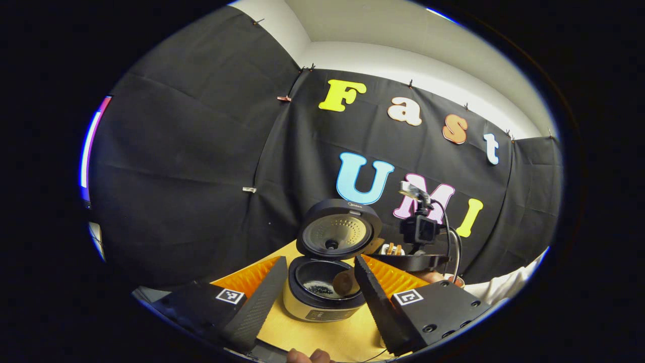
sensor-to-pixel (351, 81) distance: 98.8 centimetres
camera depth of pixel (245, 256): 99.2 centimetres
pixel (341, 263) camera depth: 49.2 centimetres
